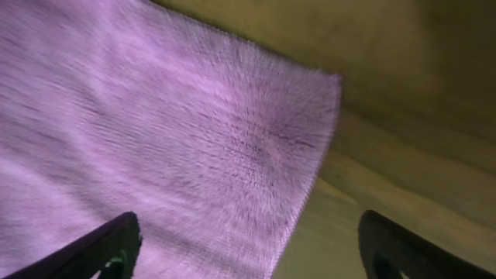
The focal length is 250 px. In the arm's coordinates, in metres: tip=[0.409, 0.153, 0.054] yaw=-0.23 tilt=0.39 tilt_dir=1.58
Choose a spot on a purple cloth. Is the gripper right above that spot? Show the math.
Purple cloth: pixel (167, 124)
Spot straight below the gripper: (255, 189)
Error right in the image ≈ -0.056 m
Error up in the image ≈ 0.040 m
Image right, in the arm's axes = (cos(yaw), sin(yaw)) = (cos(-0.23), sin(-0.23)) = (0.974, -0.228)
Image up, in the arm's axes = (-sin(yaw), cos(yaw)) = (0.228, 0.974)
Move = error right · image right + error up · image up = -0.056 · (0.974, -0.228) + 0.040 · (0.228, 0.974) = (-0.045, 0.052) m
New position = tip + move = (0.409, 0.153) + (-0.045, 0.052) = (0.364, 0.205) m
Distance to move = √((-0.045)² + 0.052²) = 0.069 m
Lined up (within 0.02 m)? 0.069 ≥ 0.02, so no
